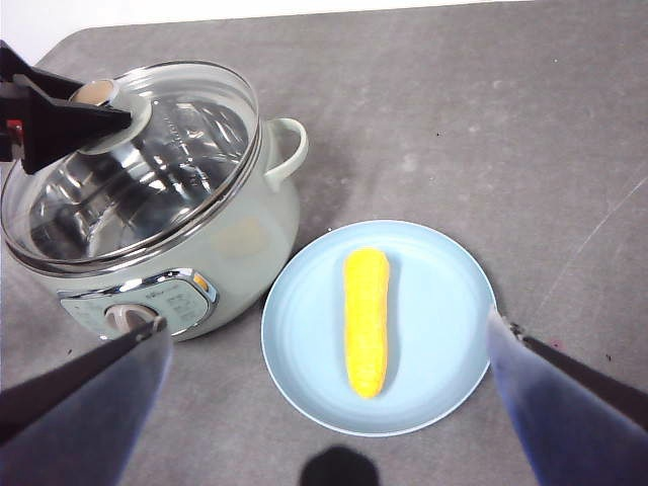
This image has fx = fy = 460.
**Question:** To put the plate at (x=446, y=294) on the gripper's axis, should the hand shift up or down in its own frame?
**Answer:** down

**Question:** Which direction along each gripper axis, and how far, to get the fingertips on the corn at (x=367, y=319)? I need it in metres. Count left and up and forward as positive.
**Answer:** [-0.029, -0.121, 0.208]

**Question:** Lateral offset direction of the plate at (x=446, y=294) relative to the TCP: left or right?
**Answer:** right

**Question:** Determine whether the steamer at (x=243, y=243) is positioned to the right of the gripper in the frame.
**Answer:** no

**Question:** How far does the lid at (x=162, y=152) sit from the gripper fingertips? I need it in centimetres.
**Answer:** 42.1

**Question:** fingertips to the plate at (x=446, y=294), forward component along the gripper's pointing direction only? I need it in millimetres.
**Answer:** 248

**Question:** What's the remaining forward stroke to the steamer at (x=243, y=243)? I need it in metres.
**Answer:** 0.238

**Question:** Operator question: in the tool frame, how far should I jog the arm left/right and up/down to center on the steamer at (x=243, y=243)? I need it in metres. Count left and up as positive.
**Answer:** [0.073, -0.066]

